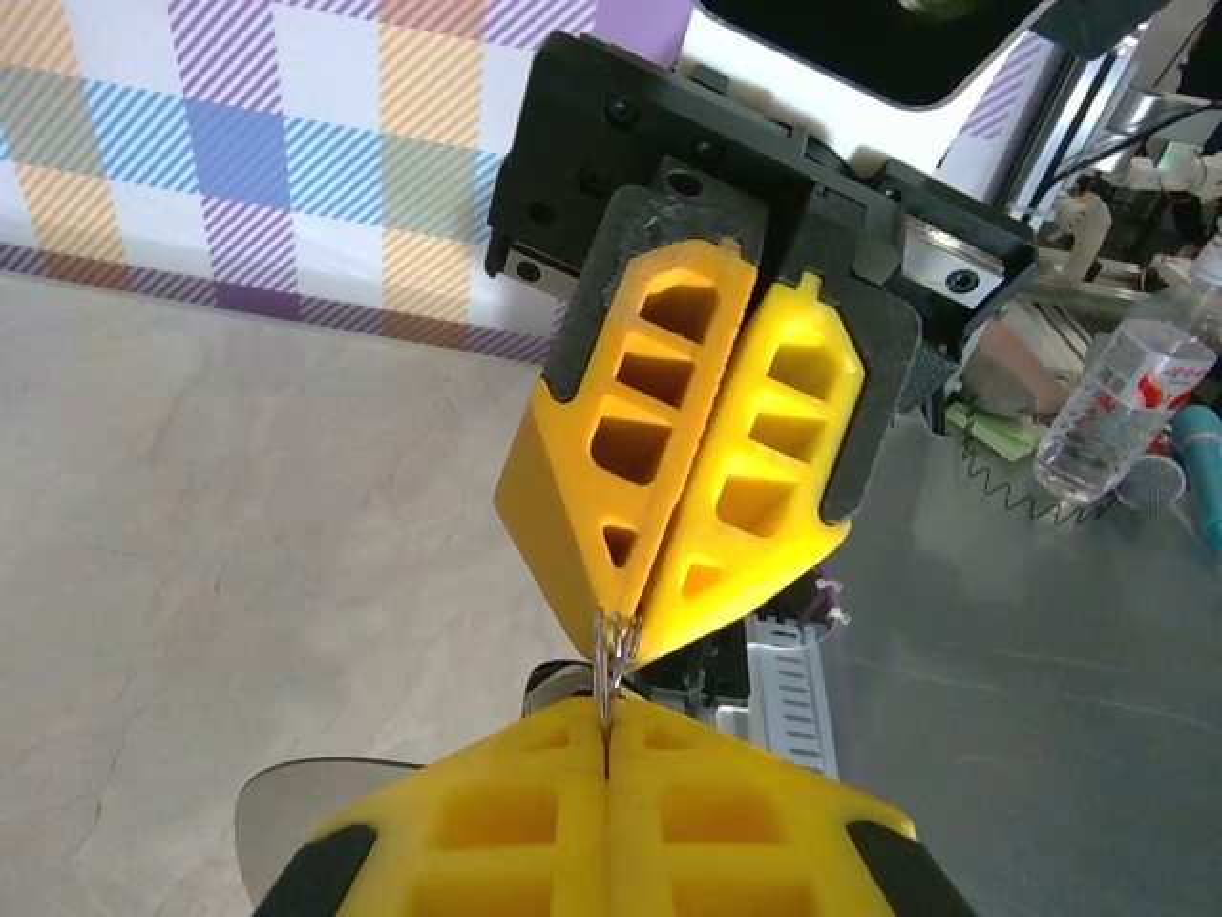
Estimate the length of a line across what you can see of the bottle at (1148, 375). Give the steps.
Physical span ≈ 7.3 cm
Edges: (1107, 344), (1183, 402)
Apparent span = √((1183 − 1107)² + (402 − 344)²) = 96 px
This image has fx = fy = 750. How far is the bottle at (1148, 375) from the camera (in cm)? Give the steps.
Depth = focal length × physical span / apparent span = 750 × 7.3 / 96 = 57.0 cm
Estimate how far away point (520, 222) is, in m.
0.152
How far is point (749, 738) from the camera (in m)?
0.437
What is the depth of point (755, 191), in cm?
13.3
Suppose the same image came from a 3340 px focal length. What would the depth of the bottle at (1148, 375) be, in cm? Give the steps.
Depth = focal length × physical span / apparent span = 3340 × 7.3 / 96 = 254.0 cm
